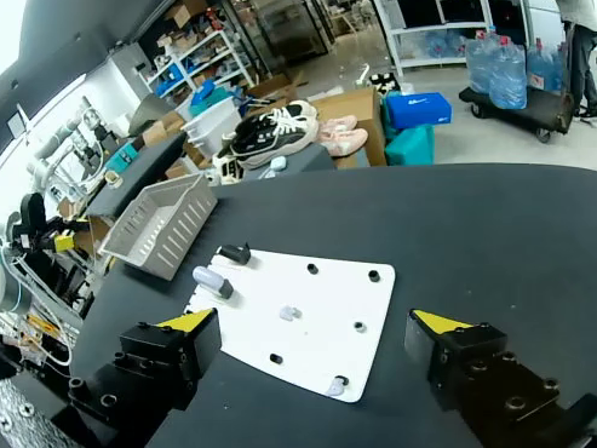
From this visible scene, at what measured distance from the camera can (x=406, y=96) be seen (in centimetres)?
118.0

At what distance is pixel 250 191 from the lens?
53.4 cm

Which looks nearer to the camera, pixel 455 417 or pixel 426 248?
pixel 455 417

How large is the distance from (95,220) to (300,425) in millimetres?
3585

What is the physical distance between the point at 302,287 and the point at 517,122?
2.033m

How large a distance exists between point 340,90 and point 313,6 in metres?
3.152

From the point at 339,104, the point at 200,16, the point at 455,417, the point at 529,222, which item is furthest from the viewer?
the point at 200,16

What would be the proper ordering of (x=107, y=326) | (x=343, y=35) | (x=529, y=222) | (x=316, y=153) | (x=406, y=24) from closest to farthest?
(x=529, y=222)
(x=107, y=326)
(x=316, y=153)
(x=406, y=24)
(x=343, y=35)

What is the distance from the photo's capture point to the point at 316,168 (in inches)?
30.52

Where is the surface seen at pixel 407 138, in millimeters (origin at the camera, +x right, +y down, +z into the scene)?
(531, -420, 1122)

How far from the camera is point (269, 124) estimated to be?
810 millimetres

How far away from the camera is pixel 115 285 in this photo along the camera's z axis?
0.565 metres

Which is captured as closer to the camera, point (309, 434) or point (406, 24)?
point (309, 434)

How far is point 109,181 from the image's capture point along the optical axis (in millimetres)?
1389

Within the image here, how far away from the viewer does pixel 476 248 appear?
0.244 metres

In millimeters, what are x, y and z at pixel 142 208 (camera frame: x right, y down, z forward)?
(-489, -45, 692)

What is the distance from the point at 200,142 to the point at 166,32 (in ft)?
11.956

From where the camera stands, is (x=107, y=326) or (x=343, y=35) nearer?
(x=107, y=326)

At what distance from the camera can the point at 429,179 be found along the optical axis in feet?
1.125

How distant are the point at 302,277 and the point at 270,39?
13.320 ft

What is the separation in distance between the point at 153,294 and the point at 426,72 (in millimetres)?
3173

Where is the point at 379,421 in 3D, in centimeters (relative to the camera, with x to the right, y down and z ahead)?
(7.3, 18.8, 17.9)

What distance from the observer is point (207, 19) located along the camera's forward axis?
246.8 cm
